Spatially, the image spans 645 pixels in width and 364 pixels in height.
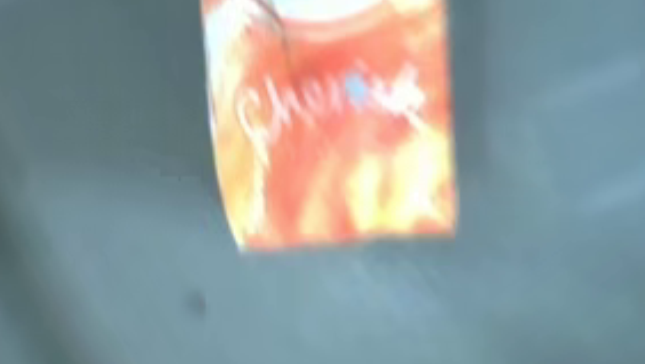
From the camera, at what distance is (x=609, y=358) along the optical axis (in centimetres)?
21.5

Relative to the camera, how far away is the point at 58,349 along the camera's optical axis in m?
0.206

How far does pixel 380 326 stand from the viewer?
8.20 inches

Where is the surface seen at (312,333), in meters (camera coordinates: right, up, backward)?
(-0.003, -0.042, -0.207)

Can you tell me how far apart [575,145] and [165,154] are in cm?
10.8

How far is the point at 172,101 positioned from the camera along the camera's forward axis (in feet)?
0.652

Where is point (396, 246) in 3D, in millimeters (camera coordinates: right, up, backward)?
(19, -17, -206)

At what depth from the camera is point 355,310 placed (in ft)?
0.680

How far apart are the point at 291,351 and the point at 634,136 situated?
0.107 meters

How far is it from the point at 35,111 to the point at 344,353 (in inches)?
4.29

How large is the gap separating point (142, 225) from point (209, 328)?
0.113 feet

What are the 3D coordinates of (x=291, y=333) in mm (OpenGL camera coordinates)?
(-9, -42, -207)

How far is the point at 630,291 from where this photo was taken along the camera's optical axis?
21.3 cm

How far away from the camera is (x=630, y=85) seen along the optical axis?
206 mm

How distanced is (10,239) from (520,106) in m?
0.144

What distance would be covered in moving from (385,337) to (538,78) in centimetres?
7.9

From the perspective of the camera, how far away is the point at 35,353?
0.675 feet

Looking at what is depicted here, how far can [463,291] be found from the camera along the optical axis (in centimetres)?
20.9
